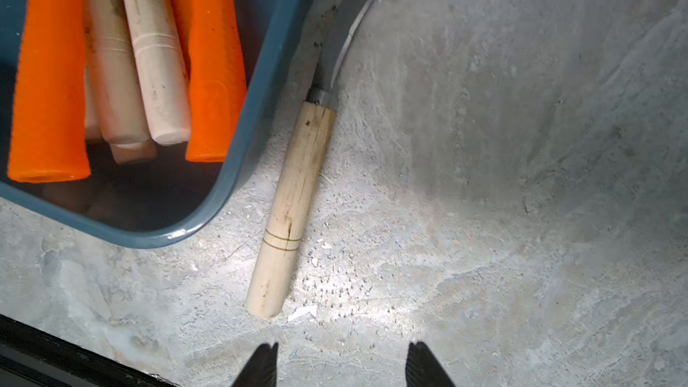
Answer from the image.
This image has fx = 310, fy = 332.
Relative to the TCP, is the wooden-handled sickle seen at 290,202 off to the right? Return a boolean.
False
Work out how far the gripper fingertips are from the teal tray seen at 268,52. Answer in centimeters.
Roughly 11.2 cm
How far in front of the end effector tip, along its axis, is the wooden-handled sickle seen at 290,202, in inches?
Roughly 3.9 in
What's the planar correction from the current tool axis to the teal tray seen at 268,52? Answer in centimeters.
Left: 2.9 cm, then up: 7.5 cm
